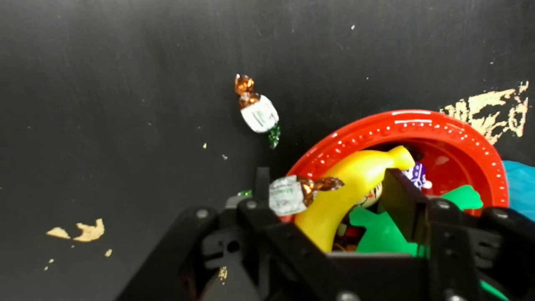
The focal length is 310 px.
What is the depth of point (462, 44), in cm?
22.2
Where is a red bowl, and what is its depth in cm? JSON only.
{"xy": [461, 160], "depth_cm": 20.3}
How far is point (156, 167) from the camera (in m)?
0.223
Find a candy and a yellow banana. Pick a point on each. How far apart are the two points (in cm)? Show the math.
Candy: pixel (257, 109), depth ≈ 19.9 cm
Yellow banana: pixel (359, 169), depth ≈ 18.2 cm
Difference in the image plane ≈ 7.2 cm
Depth difference = 19.9 − 18.2 = 1.7 cm
Straight-line distance = √(difference in the image plane² + depth difference²) = √(7.2² + 1.7²) = 7.4 cm
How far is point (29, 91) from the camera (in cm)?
19.2
